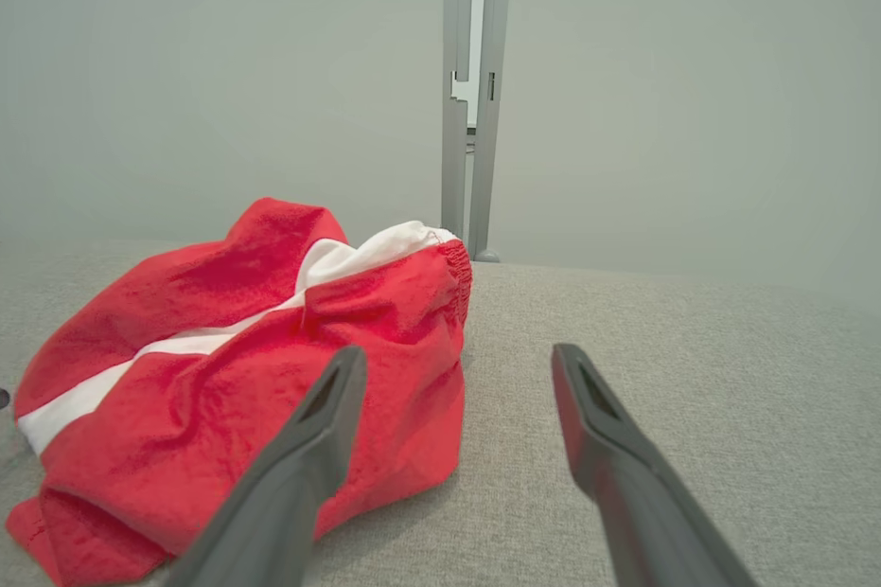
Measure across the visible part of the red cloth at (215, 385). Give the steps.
Physical size ≈ 21.8 cm
Edge pixels: (24, 431), (463, 326)
Apparent size = √((463 − 24)² + (431 − 326)²) = 451 px
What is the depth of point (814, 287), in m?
0.729
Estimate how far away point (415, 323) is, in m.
0.214
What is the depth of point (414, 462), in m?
0.192
